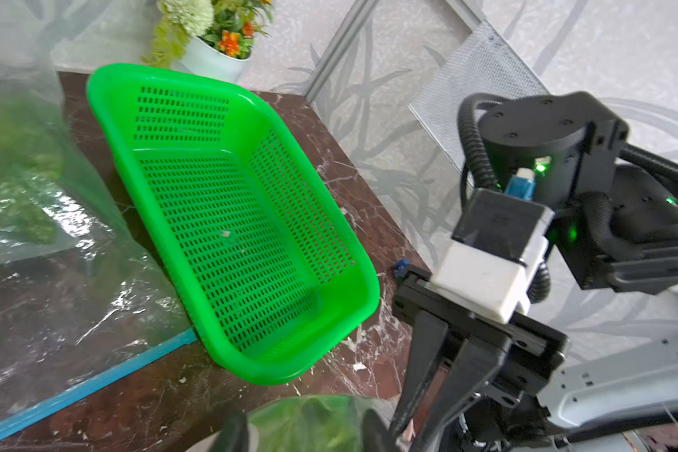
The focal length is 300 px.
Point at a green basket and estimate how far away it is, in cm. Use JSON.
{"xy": [260, 251], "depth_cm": 45.1}
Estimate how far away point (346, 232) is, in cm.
44.3
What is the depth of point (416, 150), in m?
0.755
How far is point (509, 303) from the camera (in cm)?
11.9
